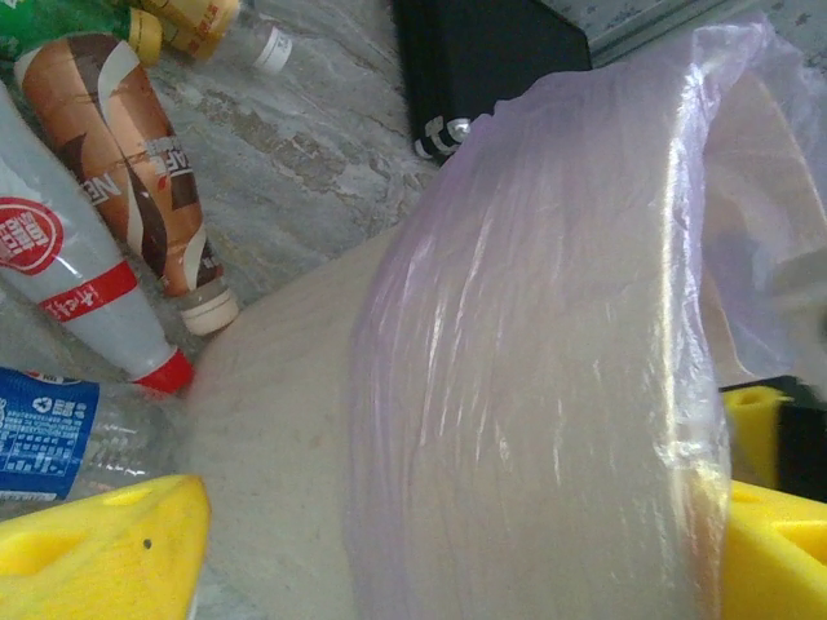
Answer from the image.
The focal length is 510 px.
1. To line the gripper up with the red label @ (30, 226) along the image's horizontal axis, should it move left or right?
left
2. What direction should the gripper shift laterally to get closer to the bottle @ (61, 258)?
left
